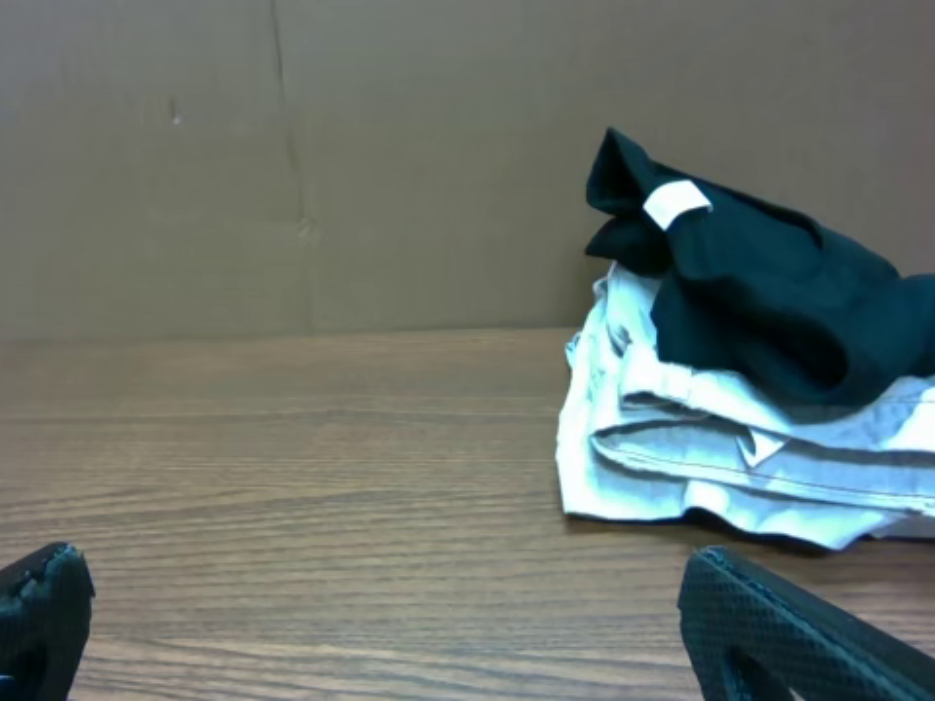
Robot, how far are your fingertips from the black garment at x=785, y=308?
Around 11.1 inches, I'd say.
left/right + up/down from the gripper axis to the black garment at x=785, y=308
Shift 7.4 inches right and 1.4 inches down.
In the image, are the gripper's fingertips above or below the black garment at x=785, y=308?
In the image, the gripper's fingertips are below the black garment at x=785, y=308.
